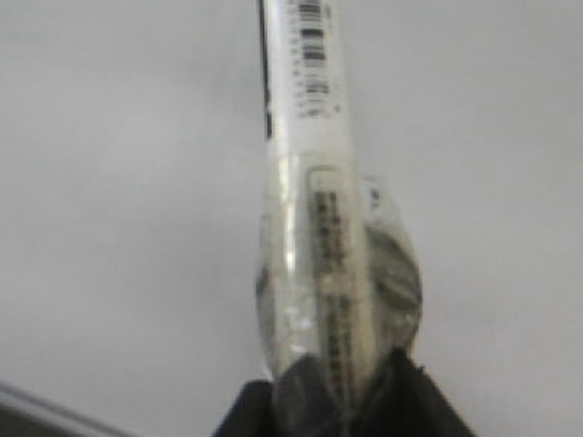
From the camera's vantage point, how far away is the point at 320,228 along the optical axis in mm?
117

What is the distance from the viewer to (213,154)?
0.852 feet

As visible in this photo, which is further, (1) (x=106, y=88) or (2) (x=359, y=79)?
(1) (x=106, y=88)

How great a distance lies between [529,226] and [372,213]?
0.169 ft

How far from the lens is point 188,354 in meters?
0.325

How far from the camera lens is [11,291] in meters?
0.341

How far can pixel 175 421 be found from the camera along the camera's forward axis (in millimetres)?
357

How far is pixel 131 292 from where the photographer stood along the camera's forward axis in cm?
31.5

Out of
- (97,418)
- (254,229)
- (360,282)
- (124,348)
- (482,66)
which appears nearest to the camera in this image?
(360,282)

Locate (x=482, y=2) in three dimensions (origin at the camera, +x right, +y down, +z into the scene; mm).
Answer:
(53, -60, 202)

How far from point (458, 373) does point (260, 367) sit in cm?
8.7

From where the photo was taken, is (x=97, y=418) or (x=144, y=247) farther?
(x=97, y=418)

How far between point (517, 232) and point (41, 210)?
19.0cm

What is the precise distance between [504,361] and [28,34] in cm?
20.7

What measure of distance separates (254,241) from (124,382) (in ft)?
0.407

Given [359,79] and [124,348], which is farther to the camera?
[124,348]

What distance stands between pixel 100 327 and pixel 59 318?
0.021m

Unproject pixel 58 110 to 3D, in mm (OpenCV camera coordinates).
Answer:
(-85, -39, 272)

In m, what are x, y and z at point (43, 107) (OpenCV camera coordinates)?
(-0.091, -0.041, 0.274)

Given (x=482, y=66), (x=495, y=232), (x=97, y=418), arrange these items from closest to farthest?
1. (x=482, y=66)
2. (x=495, y=232)
3. (x=97, y=418)

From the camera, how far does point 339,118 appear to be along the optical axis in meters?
0.125

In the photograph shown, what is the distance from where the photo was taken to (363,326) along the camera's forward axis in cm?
11.4

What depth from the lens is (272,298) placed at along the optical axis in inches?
4.81
